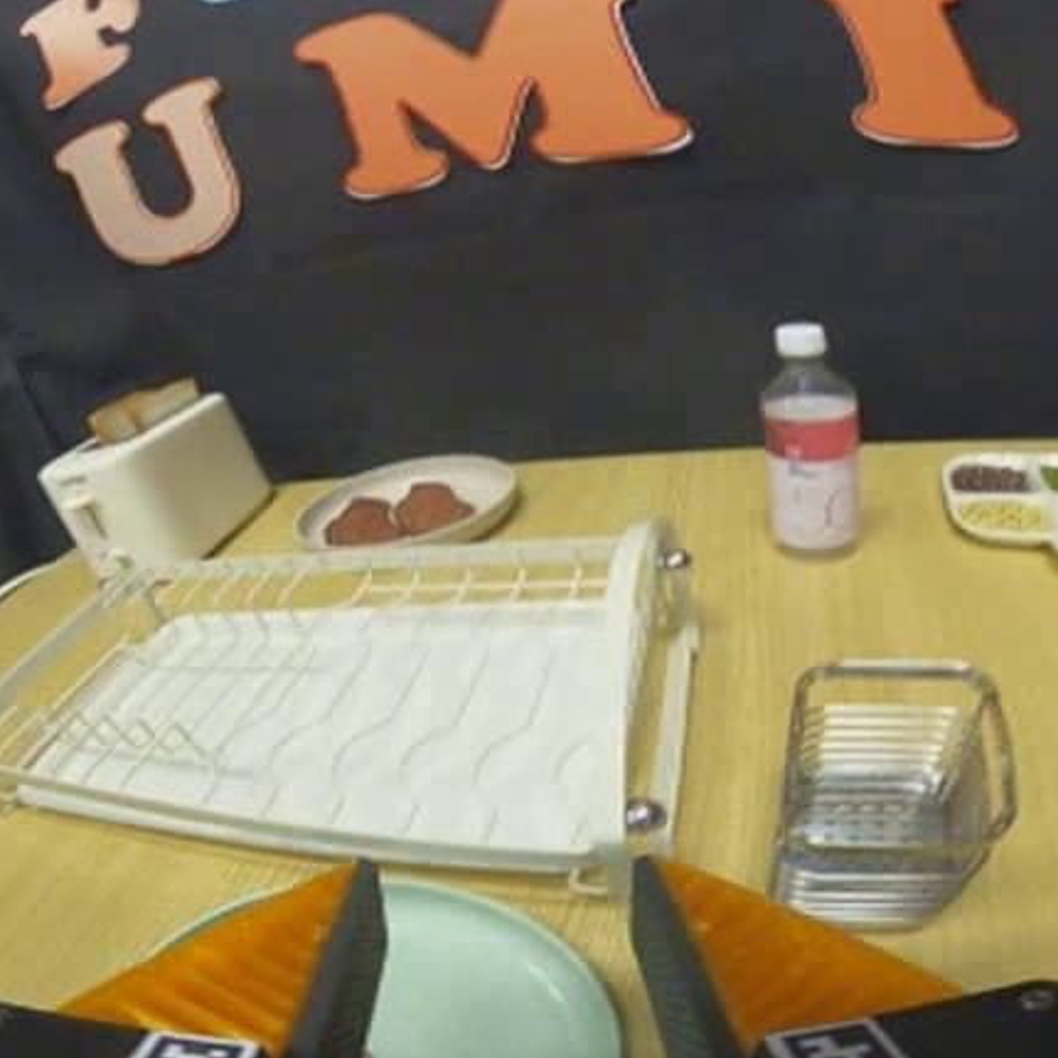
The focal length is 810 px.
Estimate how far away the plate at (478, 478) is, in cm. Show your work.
Actual span ≈ 19.3 cm
Edge pixels: (302, 511), (515, 493)
Apparent span = √((515 - 302)² + (511 - 493)²) = 214 px
Distance from the camera = focal length · actual span / apparent span = 810 · 19.3 / 214 = 73.1 cm
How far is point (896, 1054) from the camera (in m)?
0.066
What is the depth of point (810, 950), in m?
0.099
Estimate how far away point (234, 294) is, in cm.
73.4
